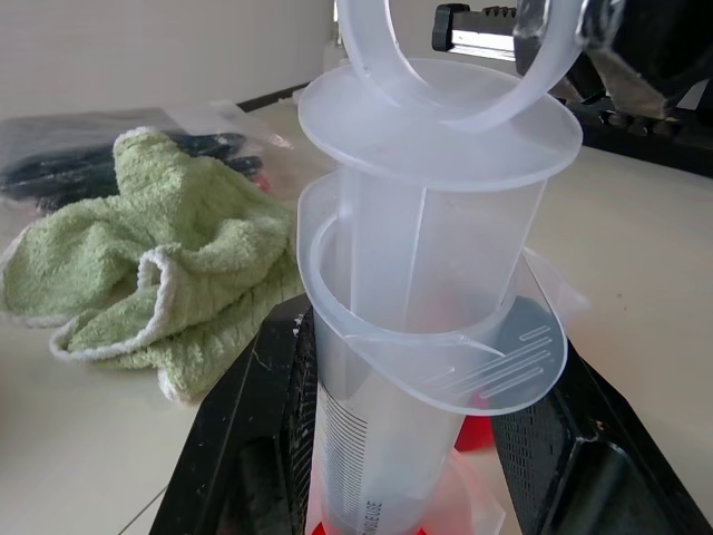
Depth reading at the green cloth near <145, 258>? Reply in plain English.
Its depth is about 11.6 inches.
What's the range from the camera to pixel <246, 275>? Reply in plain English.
Pixel <246, 275> sits about 13.0 inches away.
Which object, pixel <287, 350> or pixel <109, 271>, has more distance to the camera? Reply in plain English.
Pixel <109, 271> is further.
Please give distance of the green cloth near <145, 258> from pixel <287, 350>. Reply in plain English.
I get 10.4 inches.
